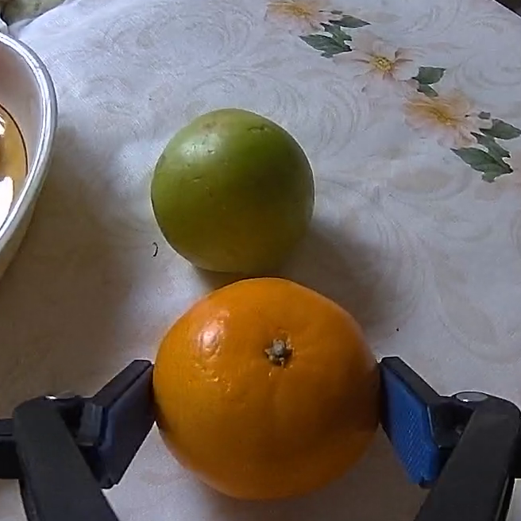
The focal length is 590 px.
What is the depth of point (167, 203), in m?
0.18
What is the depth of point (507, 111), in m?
0.24
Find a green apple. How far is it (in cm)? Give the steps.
Location: (233, 188)
Edges: (167, 142), (300, 244)
Size in the image = √((300 - 167)² + (244 - 142)²) = 168 px
Real size ≈ 5.3 cm
Depth = focal length × real size / size in the image = 590 × 5.3 / 168 = 18.6 cm
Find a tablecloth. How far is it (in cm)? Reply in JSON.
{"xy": [427, 129], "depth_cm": 23.9}
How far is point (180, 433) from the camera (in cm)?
12.5
